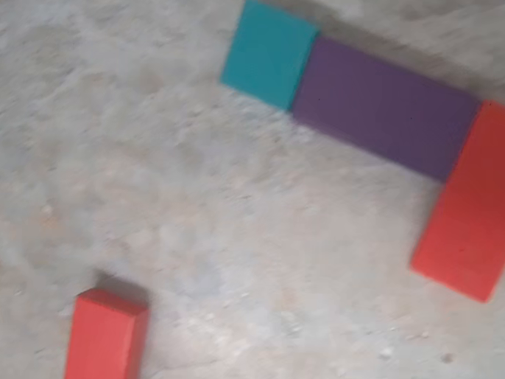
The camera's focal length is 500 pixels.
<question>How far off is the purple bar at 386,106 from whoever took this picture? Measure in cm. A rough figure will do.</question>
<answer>From where the picture was taken, the purple bar at 386,106 is about 17 cm away.</answer>
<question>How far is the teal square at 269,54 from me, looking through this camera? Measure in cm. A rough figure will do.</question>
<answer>In camera coordinates, the teal square at 269,54 has a depth of 18 cm.</answer>
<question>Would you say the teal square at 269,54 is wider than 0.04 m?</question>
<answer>Nope.</answer>
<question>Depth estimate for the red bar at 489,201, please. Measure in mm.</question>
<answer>The camera is separated from the red bar at 489,201 by 170 mm.</answer>
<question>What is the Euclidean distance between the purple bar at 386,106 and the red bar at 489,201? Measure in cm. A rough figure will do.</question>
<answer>Going straight from the purple bar at 386,106 to the red bar at 489,201 covers 5 cm.</answer>
